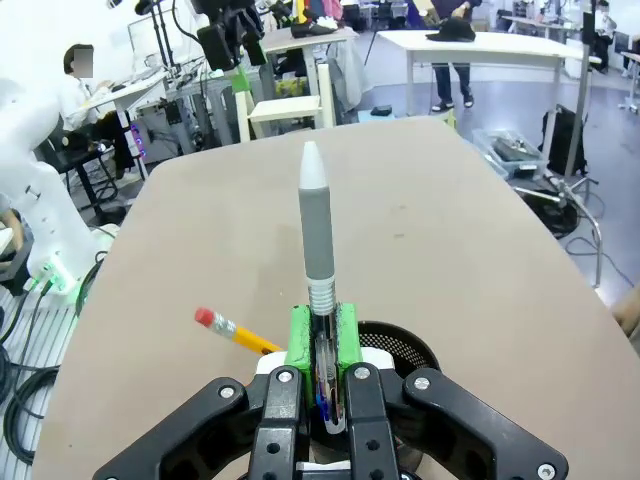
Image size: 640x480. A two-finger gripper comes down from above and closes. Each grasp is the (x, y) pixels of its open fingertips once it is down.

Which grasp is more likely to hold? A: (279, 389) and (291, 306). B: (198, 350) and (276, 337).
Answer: B

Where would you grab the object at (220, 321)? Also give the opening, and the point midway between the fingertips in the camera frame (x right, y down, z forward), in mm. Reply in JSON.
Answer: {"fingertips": [[237, 365], [240, 324]], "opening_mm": 30, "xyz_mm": [-48, 56, 204]}

